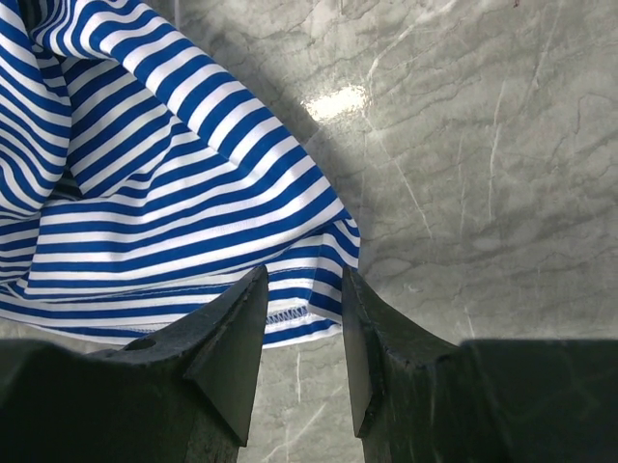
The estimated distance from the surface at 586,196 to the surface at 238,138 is 12.6 cm.
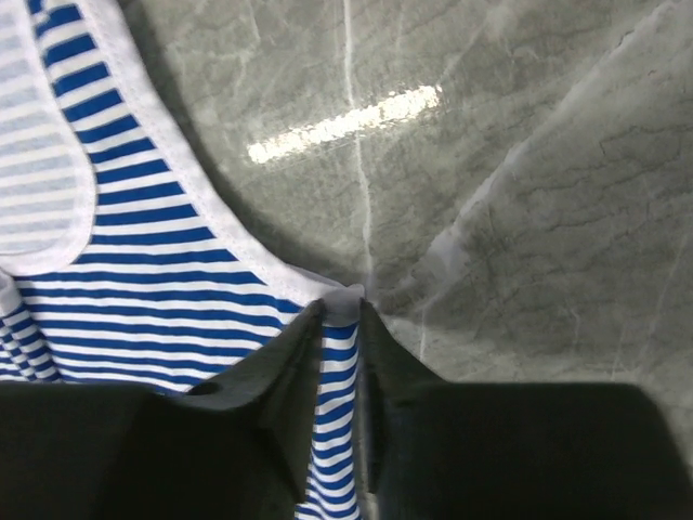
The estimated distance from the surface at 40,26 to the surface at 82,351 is 16.6 cm.
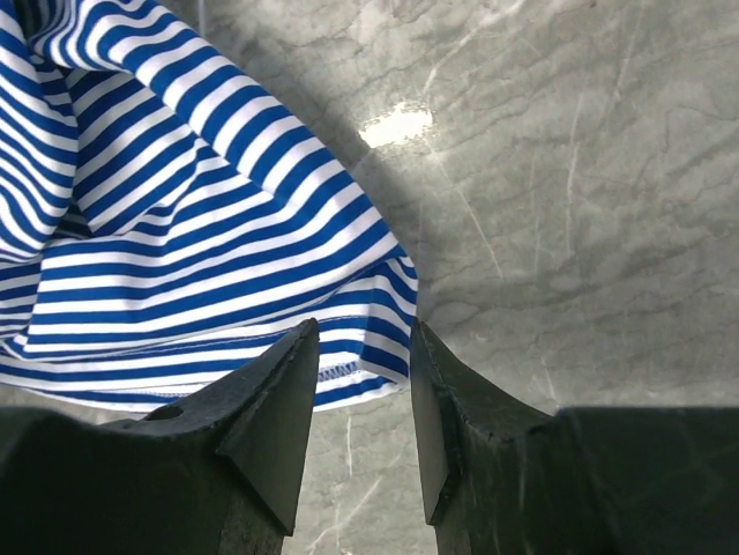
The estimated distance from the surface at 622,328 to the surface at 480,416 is 9.9 cm.
